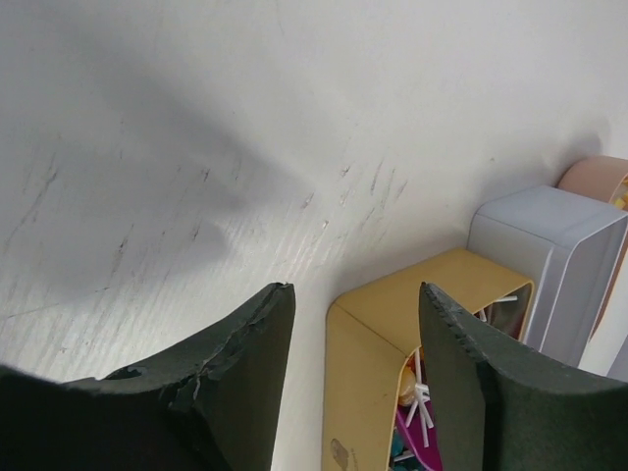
What's the distance to the point at (331, 297) from the camera position?
1. 39.5cm
2. 139.5cm
3. 21.0cm
4. 74.2cm
=> 3
Give me the depth of the point at (223, 301).
1. 64.9cm
2. 9.0cm
3. 17.4cm
4. 33.6cm
=> 3
What's the spatial distance between the point at (321, 130) and the point at (396, 266)?
1. 20.1cm
2. 9.5cm
=> 2
